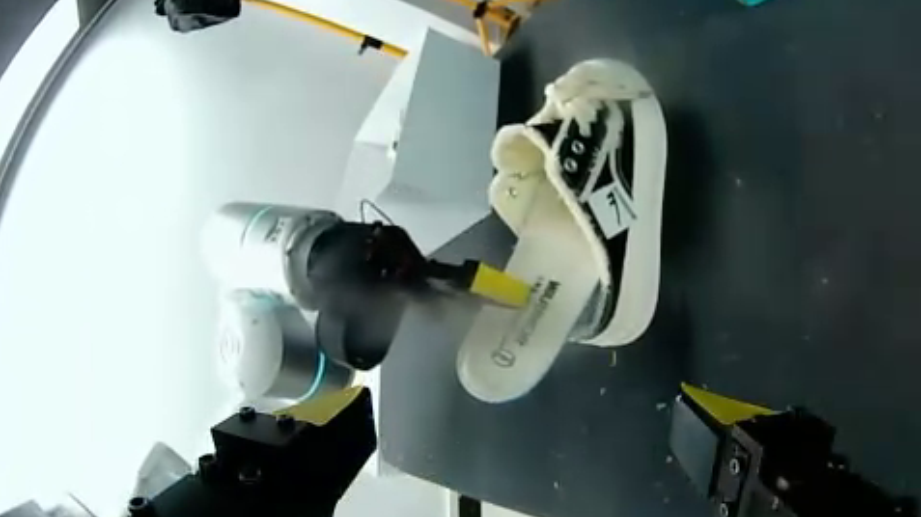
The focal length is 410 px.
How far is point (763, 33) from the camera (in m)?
0.252
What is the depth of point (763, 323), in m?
0.221
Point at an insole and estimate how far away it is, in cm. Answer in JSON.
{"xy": [512, 344], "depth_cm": 27.2}
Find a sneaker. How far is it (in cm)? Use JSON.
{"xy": [597, 145], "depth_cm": 29.2}
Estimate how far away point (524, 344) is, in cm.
27.0
